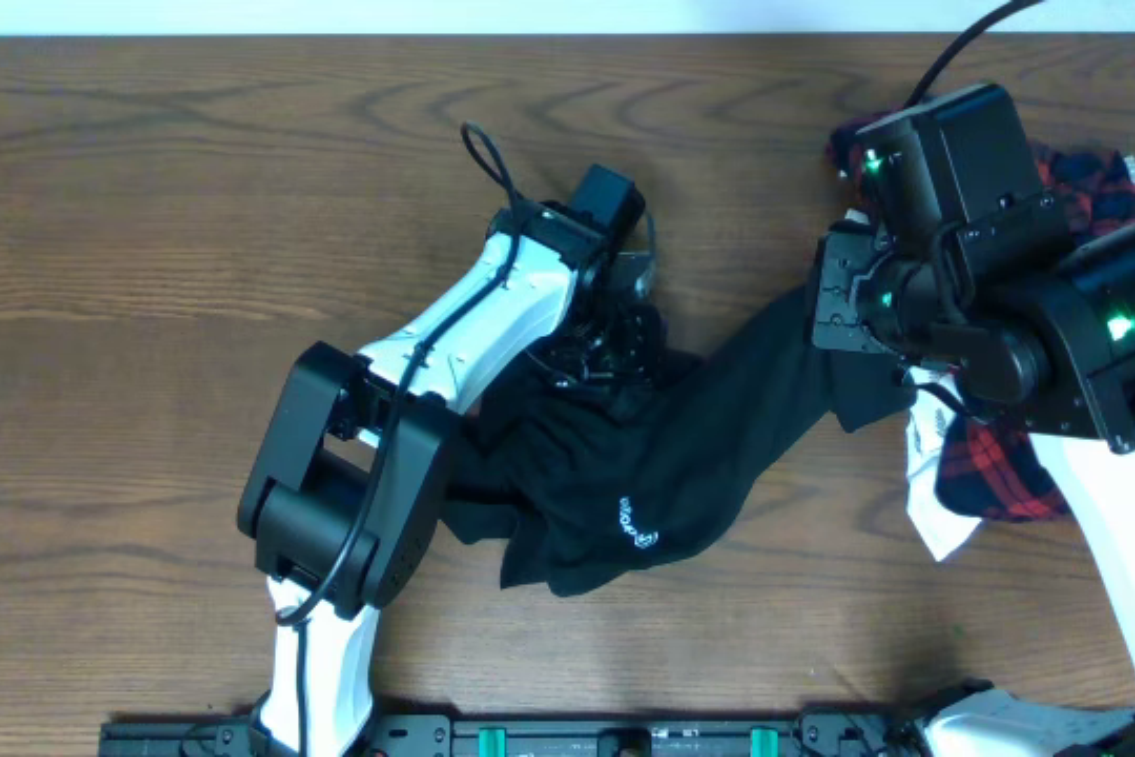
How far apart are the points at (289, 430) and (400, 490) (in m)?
0.069
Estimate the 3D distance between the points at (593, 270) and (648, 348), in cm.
15.1
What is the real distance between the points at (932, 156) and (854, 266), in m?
0.126
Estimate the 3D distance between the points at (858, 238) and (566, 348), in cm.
30.5
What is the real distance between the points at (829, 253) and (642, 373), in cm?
27.9
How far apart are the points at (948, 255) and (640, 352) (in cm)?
38.9
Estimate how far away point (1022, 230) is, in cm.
40.8
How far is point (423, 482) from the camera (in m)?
0.487
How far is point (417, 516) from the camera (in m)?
0.507
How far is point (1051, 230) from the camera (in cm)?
41.1
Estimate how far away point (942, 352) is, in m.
0.444
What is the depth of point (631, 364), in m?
0.795
